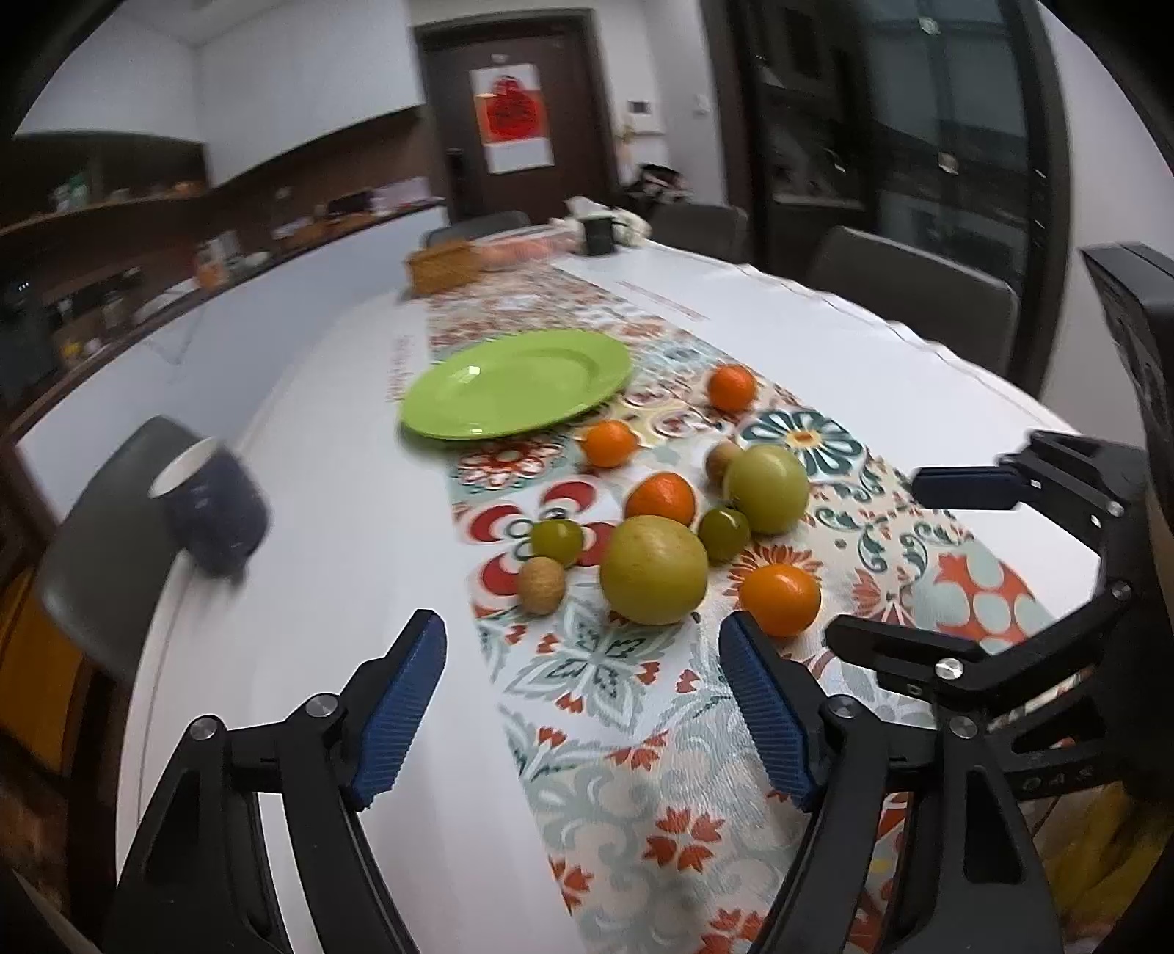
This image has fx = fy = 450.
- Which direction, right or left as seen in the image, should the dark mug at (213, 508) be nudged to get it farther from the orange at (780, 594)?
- left
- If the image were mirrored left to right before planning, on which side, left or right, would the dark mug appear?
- right
